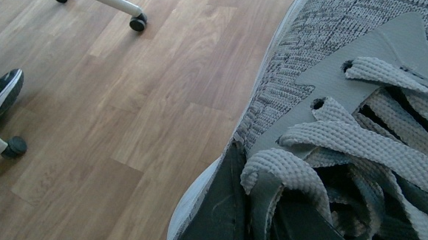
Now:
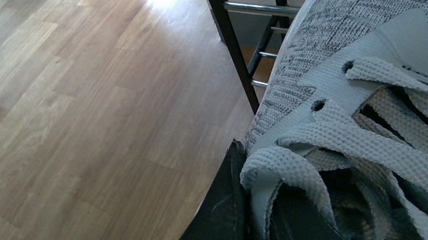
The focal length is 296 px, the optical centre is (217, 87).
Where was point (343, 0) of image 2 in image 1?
moved
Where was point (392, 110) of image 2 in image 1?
moved
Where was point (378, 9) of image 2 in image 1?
moved
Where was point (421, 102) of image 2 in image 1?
on the gripper
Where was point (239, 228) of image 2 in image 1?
on the gripper
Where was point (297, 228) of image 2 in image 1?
on the gripper
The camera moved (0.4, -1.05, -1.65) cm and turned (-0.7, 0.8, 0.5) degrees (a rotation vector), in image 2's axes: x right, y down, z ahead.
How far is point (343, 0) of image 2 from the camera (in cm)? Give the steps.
Same point in image 1: it moved, so can't triangulate
Depth by eye ≈ 10.7 cm
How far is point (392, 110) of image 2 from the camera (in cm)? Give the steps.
Same point in image 1: it moved, so can't triangulate
Depth by eye ≈ 8.2 cm
